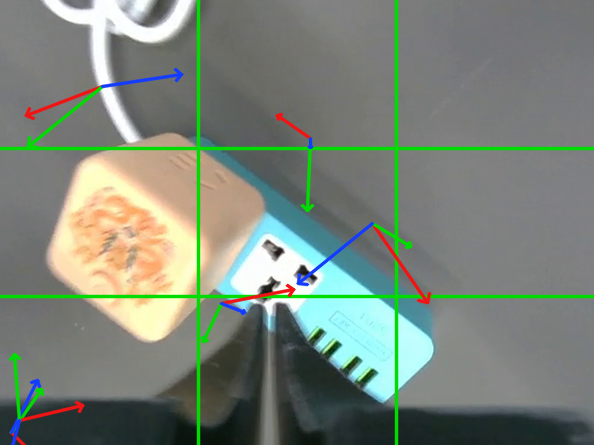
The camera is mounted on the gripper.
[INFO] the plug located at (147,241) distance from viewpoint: 162 millimetres.
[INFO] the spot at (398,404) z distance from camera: 255 millimetres.
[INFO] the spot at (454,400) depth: 247 millimetres.
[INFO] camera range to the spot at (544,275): 222 millimetres.
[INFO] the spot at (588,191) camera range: 210 millimetres.
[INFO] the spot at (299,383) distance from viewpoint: 83 millimetres.
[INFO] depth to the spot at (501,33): 203 millimetres.
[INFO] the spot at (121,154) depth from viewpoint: 167 millimetres.
